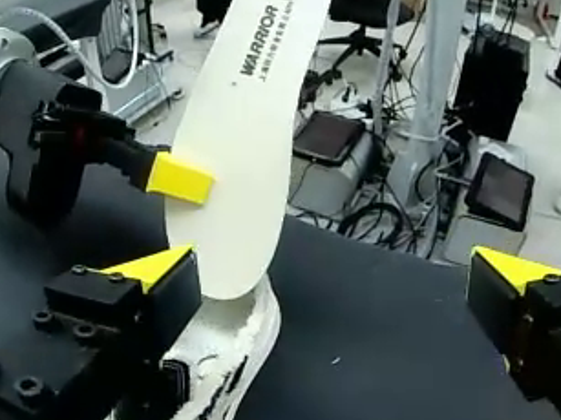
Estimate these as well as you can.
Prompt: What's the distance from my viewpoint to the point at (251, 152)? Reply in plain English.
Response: The point at (251, 152) sits 0.248 meters from the camera.

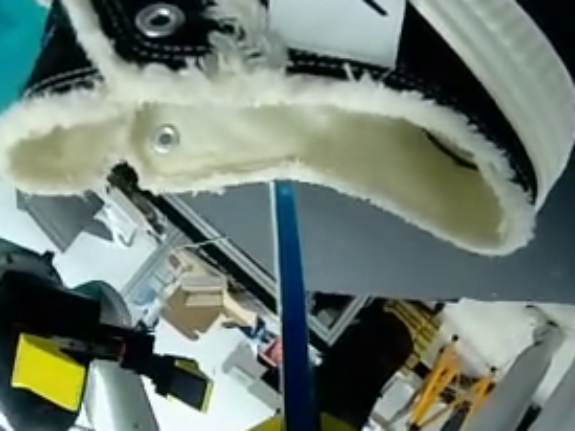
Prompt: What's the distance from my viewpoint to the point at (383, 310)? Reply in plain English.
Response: The point at (383, 310) sits 2.040 meters from the camera.

